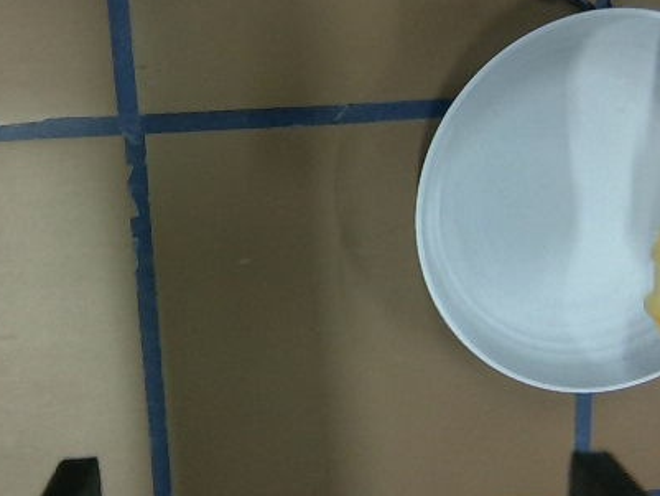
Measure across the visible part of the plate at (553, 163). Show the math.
True span ≈ 19.0 cm
Opposite edges: (539, 385), (577, 15)
Span in pixels = √((577 − 539)² + (385 − 15)²) = 372 px
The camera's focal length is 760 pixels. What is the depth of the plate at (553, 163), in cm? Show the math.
Depth = focal length × true span ÷ span in pixels = 760 × 19.0 ÷ 372 = 38.8 cm
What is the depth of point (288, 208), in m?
0.39
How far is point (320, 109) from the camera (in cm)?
38.4
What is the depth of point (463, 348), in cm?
42.0
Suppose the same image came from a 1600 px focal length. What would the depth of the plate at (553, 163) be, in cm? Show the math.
Depth = focal length × true span ÷ span in pixels = 1600 × 19.0 ÷ 372 = 81.7 cm
